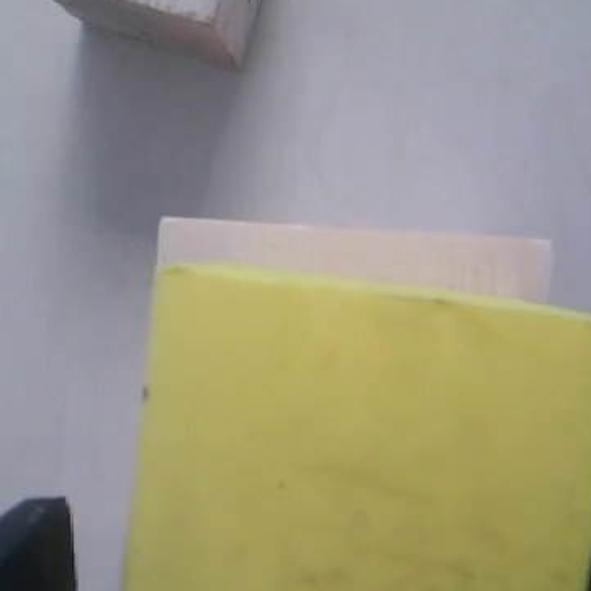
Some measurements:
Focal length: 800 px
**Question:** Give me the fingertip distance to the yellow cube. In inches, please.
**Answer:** ~1.0 inches

